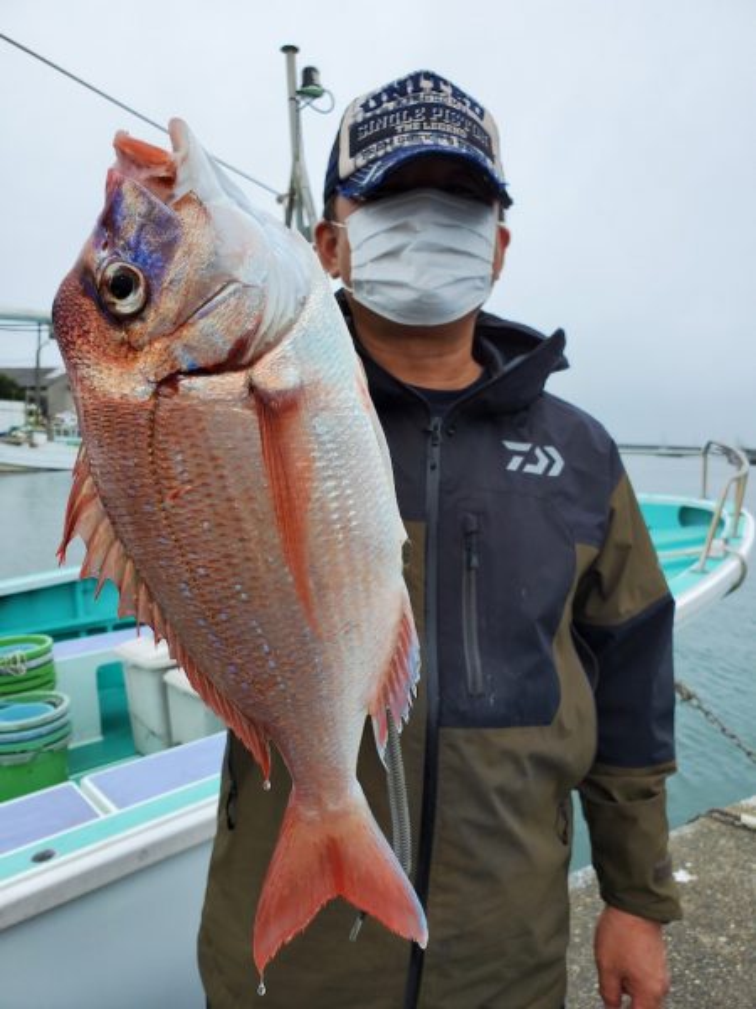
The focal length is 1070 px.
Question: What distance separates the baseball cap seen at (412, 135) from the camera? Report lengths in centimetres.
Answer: 108.3 centimetres

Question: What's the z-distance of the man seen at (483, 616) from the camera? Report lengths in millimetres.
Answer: 1121 millimetres

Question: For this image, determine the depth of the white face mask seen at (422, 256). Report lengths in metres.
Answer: 1.110 metres

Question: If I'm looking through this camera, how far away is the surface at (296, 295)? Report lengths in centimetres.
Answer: 89.6 centimetres

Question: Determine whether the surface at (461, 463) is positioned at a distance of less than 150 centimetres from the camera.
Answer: yes

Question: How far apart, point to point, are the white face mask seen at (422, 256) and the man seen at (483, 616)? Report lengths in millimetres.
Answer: 381 millimetres

